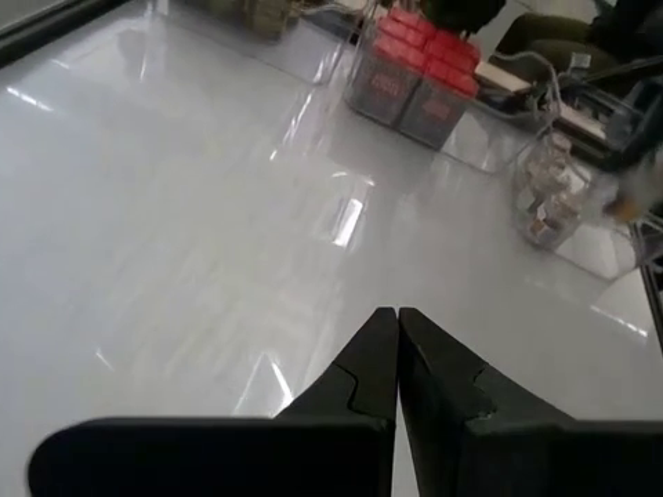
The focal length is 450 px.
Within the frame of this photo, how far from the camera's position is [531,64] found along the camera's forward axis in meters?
0.67

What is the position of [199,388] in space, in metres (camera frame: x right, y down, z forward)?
(-0.087, 0.093, 0.300)

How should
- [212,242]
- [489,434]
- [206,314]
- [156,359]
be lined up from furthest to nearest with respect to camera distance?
[212,242]
[206,314]
[156,359]
[489,434]

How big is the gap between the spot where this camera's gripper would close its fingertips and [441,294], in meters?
0.32

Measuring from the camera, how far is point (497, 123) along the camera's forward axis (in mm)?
651

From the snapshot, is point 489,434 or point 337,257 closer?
point 489,434

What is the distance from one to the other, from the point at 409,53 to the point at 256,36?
0.662 ft

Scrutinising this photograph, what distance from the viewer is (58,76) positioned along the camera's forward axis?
42.9 cm

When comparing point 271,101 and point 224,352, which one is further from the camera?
point 271,101

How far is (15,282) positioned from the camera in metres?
0.30

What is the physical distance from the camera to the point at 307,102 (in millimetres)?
529

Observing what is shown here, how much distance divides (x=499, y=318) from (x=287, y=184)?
0.24 meters

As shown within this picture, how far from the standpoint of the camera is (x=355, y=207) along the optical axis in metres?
0.45

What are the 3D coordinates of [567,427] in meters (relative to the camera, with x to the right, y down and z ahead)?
(0.020, 0.015, 0.036)

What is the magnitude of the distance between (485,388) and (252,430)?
4.2cm

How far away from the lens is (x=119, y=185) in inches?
14.82

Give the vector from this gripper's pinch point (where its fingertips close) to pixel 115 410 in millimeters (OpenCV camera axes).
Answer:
(-148, 79, 169)

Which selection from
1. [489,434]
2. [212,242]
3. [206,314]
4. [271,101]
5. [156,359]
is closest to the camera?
[489,434]

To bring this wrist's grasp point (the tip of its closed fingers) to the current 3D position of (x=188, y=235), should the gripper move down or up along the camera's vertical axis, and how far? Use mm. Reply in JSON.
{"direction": "up", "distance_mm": 31}

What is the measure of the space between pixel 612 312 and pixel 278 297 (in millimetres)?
379

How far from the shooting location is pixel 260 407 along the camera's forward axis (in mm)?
304

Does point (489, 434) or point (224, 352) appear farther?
point (224, 352)

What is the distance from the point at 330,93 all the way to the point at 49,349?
1.351ft

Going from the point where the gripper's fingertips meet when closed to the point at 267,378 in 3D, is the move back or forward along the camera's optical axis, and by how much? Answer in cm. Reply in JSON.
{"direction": "forward", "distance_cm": 20.8}

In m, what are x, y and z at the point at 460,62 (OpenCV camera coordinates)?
(0.159, -0.228, 0.540)

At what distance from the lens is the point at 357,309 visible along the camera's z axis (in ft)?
1.23

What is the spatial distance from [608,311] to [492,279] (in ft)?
0.50
